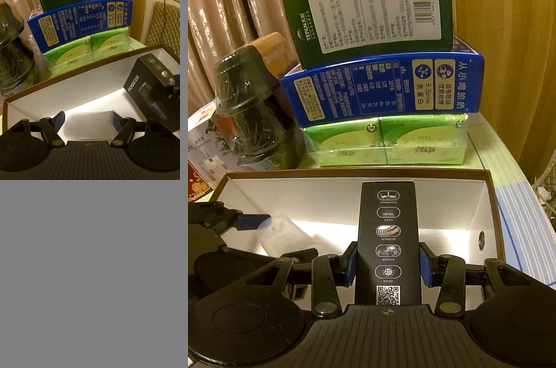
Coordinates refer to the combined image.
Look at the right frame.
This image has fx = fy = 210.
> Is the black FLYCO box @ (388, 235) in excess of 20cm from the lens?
no
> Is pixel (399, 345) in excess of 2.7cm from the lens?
yes
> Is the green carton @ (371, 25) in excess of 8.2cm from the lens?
yes
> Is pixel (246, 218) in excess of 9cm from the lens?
yes
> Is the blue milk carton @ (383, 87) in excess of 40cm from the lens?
no
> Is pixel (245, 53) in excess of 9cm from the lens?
yes
